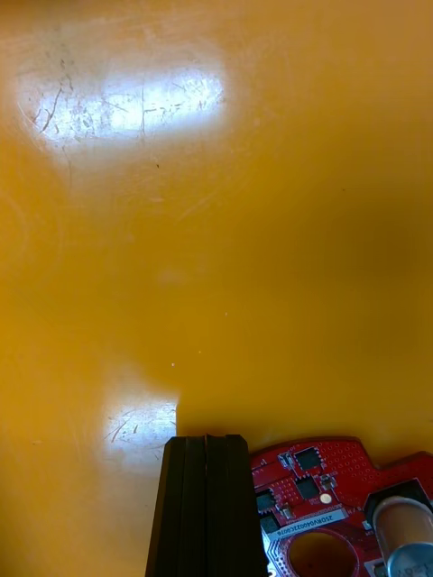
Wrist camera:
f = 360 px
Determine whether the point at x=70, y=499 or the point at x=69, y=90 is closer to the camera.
the point at x=69, y=90
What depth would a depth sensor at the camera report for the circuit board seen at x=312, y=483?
9.9 cm
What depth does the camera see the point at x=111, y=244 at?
8.9 cm
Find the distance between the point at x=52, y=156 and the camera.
8.5 cm
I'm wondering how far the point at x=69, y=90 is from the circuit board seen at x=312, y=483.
11.9 cm
